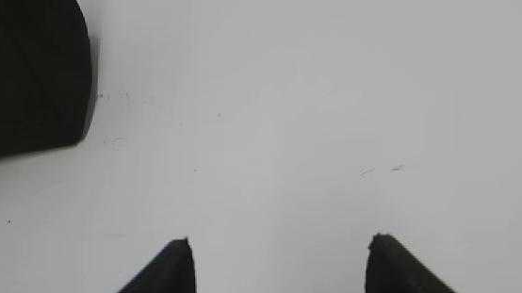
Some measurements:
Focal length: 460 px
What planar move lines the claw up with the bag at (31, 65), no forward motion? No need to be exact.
Left 184 millimetres, then up 6 millimetres.
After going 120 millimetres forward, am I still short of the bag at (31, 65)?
Yes.
